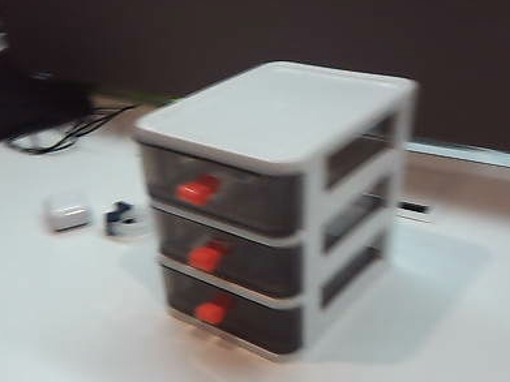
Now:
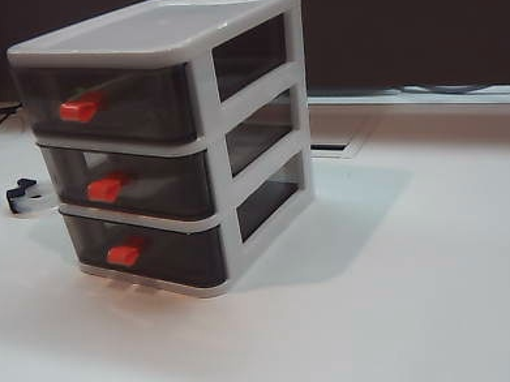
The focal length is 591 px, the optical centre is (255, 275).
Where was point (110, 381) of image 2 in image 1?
out of view
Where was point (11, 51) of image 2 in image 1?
[139, 125]
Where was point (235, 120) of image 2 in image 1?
[332, 209]
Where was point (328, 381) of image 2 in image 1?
out of view
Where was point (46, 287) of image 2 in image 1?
[135, 323]
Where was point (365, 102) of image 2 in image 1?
[453, 156]
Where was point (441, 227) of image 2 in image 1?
out of view
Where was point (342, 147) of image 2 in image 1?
[424, 209]
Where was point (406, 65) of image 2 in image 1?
[500, 129]
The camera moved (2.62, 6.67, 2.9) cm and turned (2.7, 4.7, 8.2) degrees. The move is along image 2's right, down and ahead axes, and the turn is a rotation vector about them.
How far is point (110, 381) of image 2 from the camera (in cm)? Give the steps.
In image 1: out of view, so can't triangulate
Estimated depth ≈ 33.3 cm
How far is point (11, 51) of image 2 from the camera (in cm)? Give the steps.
In image 1: (139, 125)
Lens distortion: small
Corrected for the turn = (139, 125) rotated by (-2.7, -4.7, -8.2) degrees = (71, 173)
Disparity in y = 173 - 51 = 122 px
Pixels from centre = 173 - 275 = -102 px
Depth = (focal length * move down - pixels from centre * move ahead) / disparity = (591 * 6.67 - (-102) * 2.9) / 122 = (3941.97 - (-295.8)) / 122 = 4237.77 / 122 = 34.7 cm
